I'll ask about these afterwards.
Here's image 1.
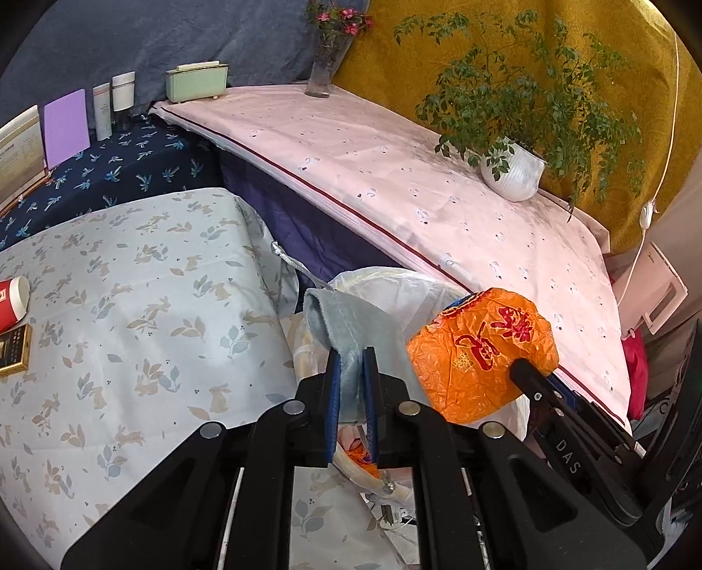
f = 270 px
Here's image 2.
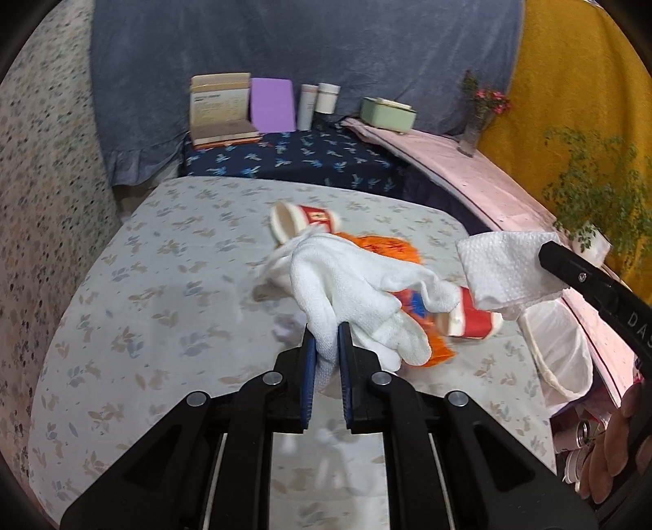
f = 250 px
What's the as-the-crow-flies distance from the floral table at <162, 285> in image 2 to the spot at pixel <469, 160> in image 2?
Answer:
118 cm
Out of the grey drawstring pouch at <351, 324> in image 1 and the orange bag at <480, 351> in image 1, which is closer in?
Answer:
the grey drawstring pouch
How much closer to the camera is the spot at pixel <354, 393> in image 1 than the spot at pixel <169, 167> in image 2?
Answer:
59 cm
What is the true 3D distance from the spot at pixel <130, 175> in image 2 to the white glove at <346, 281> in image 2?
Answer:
88 cm
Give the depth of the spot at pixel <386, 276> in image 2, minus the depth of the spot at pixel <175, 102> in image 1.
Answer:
-42 cm
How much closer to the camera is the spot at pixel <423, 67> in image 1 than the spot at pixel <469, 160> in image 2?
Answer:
24 cm
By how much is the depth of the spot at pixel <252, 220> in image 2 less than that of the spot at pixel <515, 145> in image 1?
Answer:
9 cm
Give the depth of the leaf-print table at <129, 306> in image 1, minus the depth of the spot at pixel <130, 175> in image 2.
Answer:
-40 cm
